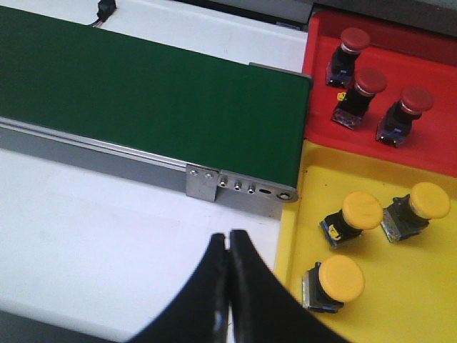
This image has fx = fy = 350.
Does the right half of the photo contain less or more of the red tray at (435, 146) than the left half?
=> more
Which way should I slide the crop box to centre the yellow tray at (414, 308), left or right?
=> right
